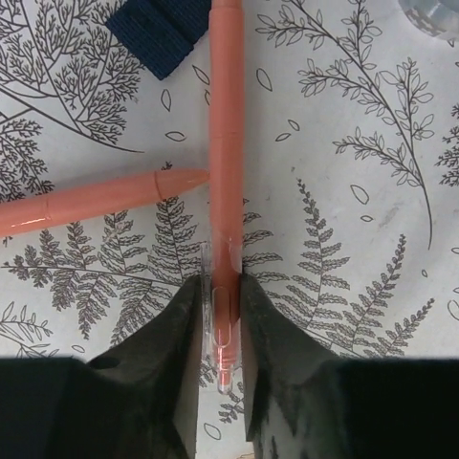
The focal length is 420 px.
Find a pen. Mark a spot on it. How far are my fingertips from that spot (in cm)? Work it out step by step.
Where the fingertips would meet: at (221, 285), depth ≈ 14.9 cm
Pen: at (66, 206), depth ≈ 13.9 cm
Ahead = object depth − fingertip depth = 13.9 − 14.9 = -1.0 cm
Right of the fingertips ≈ -5.2 cm
Down from the fingertips ≈ -2.8 cm
Total distance = √(ahead² + right² + down²) = √((-1.0)² + (-5.2)² + (-2.8)²) = 6.0 cm
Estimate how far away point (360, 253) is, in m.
0.151
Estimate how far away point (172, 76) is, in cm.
13.7
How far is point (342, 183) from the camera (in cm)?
14.5
